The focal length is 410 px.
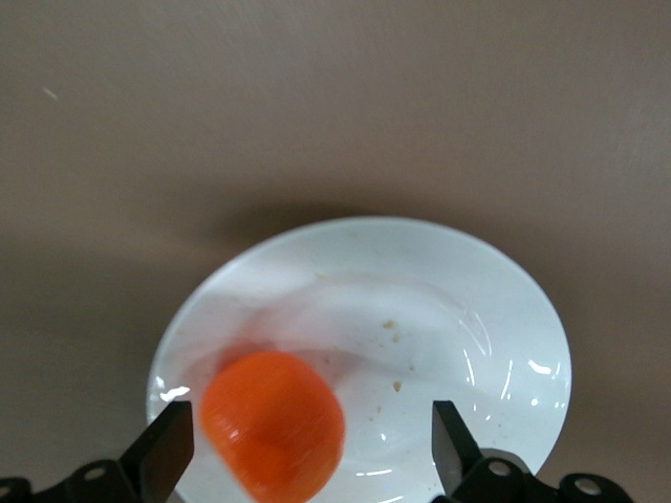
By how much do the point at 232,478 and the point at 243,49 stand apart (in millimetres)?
239

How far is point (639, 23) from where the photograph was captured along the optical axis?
0.196 m

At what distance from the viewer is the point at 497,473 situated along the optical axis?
0.332ft

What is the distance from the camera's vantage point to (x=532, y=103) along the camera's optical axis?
20.4 centimetres

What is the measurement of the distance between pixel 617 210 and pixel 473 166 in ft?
0.299

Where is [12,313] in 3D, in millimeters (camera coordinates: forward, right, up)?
(217, -176, -31)

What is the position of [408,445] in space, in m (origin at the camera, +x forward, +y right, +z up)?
(0.261, 0.045, -0.123)

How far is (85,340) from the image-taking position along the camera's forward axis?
22.7 centimetres

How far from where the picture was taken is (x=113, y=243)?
21.0 centimetres

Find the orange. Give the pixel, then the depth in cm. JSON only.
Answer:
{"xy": [273, 425], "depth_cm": 18.7}

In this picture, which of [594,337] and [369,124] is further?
[594,337]

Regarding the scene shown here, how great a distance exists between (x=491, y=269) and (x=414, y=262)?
0.039m

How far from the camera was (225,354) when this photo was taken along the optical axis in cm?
22.0

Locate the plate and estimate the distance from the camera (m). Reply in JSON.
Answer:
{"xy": [419, 283], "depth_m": 0.218}

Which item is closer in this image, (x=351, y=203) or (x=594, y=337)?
(x=351, y=203)

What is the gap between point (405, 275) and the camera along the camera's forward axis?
8.46 inches

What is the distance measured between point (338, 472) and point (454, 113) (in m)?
0.227

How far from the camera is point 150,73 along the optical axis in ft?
0.606

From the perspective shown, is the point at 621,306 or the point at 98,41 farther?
the point at 621,306
